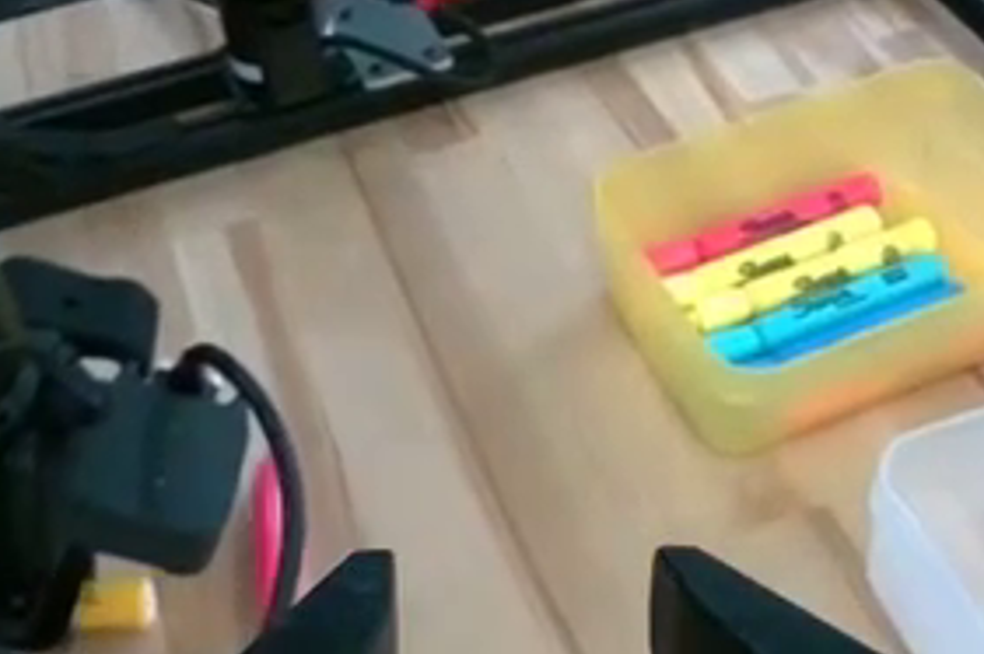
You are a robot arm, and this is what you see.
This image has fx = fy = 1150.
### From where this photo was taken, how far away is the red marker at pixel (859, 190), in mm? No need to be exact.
534 mm

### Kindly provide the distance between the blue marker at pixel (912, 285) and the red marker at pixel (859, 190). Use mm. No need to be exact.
63 mm

